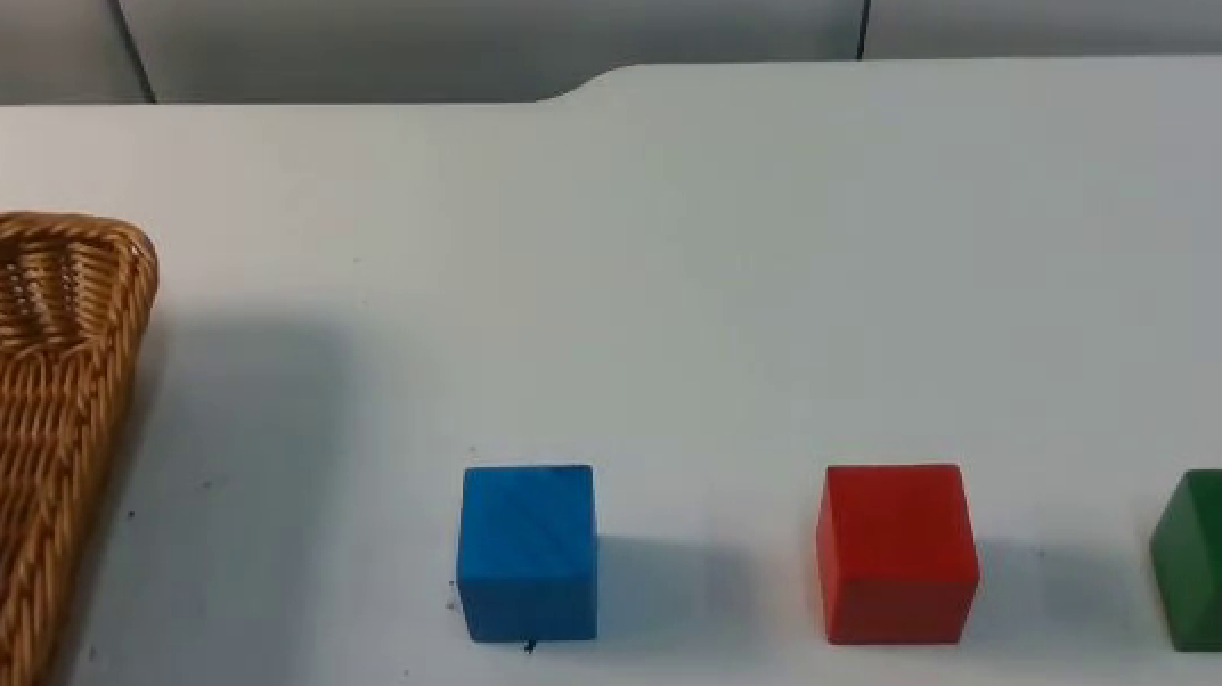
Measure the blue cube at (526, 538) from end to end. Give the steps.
Physical span ≈ 6.6 cm
Edge pixels: (526, 468), (526, 641)
Span in pixels = 641 - 468 = 173 px
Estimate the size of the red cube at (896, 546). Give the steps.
Physical span ≈ 6.5 cm
Edge pixels: (894, 465), (900, 640)
Span in pixels = √((900 - 894)² + (640 - 465)²) = 175 px
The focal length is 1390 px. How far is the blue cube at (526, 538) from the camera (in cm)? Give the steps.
Distance = focal length × physical span / span in pixels = 1390 × 6.6 / 173 = 53.0 cm
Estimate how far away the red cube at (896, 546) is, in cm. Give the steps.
Distance = focal length × physical span / span in pixels = 1390 × 6.5 / 175 = 51.6 cm
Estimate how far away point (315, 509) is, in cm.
57.3
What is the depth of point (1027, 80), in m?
0.711
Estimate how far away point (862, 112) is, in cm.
70.4
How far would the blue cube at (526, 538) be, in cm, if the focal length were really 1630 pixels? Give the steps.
Distance = focal length × physical span / span in pixels = 1630 × 6.6 / 173 = 62.2 cm
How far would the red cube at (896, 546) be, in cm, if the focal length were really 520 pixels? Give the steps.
Distance = focal length × physical span / span in pixels = 520 × 6.5 / 175 = 19.3 cm
